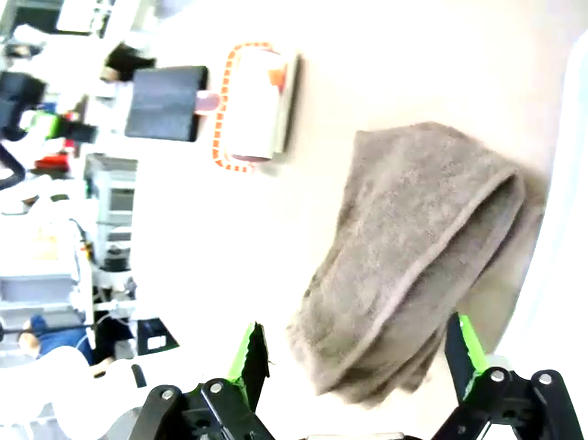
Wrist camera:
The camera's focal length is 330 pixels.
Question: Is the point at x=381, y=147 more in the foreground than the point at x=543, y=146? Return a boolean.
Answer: false

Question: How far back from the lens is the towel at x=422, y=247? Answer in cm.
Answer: 17.8

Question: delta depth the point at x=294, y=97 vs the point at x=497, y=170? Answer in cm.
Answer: 16.1

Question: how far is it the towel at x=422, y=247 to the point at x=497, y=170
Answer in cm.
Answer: 6.2

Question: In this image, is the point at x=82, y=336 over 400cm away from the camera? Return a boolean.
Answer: false

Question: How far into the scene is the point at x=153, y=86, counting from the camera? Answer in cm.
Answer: 30.4

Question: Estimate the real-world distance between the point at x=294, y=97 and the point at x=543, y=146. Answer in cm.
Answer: 23.5

